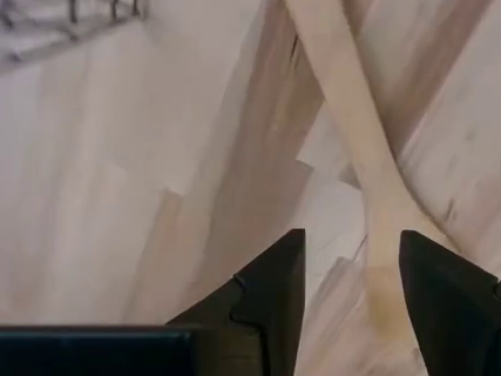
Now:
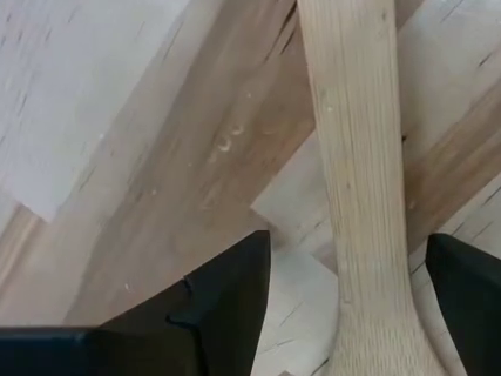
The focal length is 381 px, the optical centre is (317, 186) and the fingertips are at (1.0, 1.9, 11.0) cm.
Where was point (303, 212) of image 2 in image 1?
[326, 155]
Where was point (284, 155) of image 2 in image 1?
[309, 123]
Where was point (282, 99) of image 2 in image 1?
[299, 94]
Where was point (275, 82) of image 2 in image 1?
[294, 86]
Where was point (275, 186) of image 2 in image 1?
[308, 143]
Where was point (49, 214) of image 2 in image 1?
[182, 190]
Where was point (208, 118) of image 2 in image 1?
[263, 114]
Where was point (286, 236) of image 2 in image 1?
[320, 172]
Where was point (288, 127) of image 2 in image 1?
[307, 107]
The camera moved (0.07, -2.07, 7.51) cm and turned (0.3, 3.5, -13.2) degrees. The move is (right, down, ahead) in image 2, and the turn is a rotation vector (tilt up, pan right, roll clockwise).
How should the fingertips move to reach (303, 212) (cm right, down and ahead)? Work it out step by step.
In image 1: (326, 155)
Lens distortion: small
With the camera's turn undone = (326, 155) rotated by (-0.3, -3.5, 13.2) degrees = (310, 157)
Shift in y = 157 - 212 = -55 px
Pixels from centre = 157 - 186 = -29 px
Depth = (focal length * move down - pixels from centre * move ahead) / shift = (381 * (-2.07) - (-29) * 7.51) / (-55) = (-788.67 - (-217.79)) / (-55) = -570.88 / (-55) = 10.4 cm
Right of the camera = (x - centre x) * depth / focal length = (303 - 317) * 10.4 / 381 = -0.4 cm
Down from the camera = (y - centre y) * depth / focal length = (212 - 186) * 10.4 / 381 = 0.7 cm
From the fingertips = (right, down, depth) - fingertips = (-0.4, 0.7, 10.4) - (1.0, 1.9, 11.0) = (-1.4, -1.2, -0.6) cm
Between the fingers? maybe
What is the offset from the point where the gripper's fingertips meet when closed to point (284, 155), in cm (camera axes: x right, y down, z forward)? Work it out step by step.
In image 1: (309, 123)
Lens distortion: small
With the camera's turn undone = (309, 123) rotated by (-0.3, -3.5, 13.2) degrees = (300, 122)
Shift in y = 122 - 155 = -33 px
Pixels from centre = 122 - 186 = -64 px
Depth = (focal length * move down - pixels from centre * move ahead) / shift = (381 * (-2.07) - (-64) * 7.51) / (-33) = (-788.67 - (-480.64)) / (-33) = -308.03 / (-33) = 9.3 cm
Right of the camera = (x - centre x) * depth / focal length = (284 - 317) * 9.3 / 381 = -0.8 cm
Down from the camera = (y - centre y) * depth / focal length = (155 - 186) * 9.3 / 381 = -0.8 cm
From the fingertips = (right, down, depth) - fingertips = (-0.8, -0.8, 9.3) - (1.0, 1.9, 11.0) = (-1.8, -2.7, -1.7) cm
Between the fingers? no
